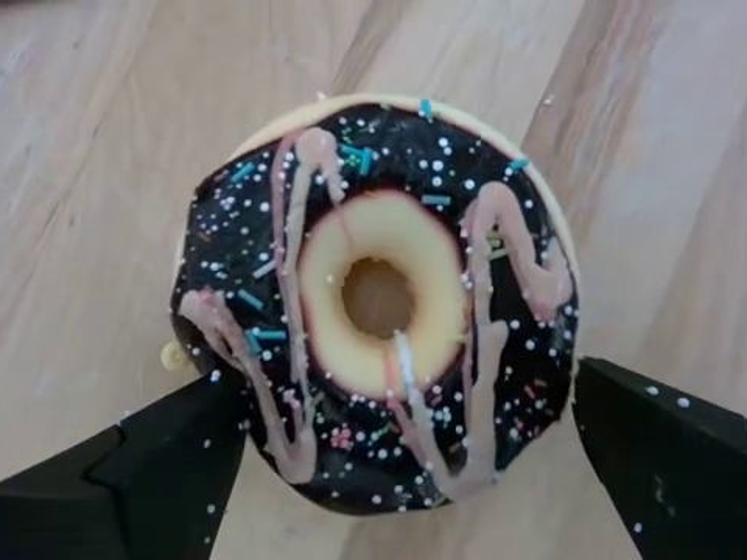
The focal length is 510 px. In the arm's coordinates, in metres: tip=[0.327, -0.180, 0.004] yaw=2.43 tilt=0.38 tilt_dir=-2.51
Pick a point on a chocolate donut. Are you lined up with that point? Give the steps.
Chocolate donut: at (377, 304)
Going straight down, the gripper lands at: (407, 373)
Offset right in the picture ≈ -0.008 m
Offset up in the picture ≈ 0.015 m
Picture right, in the arm's axes = (cos(yaw), sin(yaw)) = (cos(2.43), sin(2.43)) = (-0.757, 0.653)
Picture up, in the arm's axes = (-sin(yaw), cos(yaw)) = (-0.653, -0.757)
Move = offset right · picture right + offset up · picture up = -0.008 · (-0.757, 0.653) + 0.015 · (-0.653, -0.757) = (-0.004, -0.017) m
New position = tip + move = (0.327, -0.180) + (-0.004, -0.017) = (0.323, -0.197) m
Distance to move = √((-0.004)² + (-0.017)²) = 0.017 m
Lined up (within 0.02 m)? 0.017 < 0.02, so yes
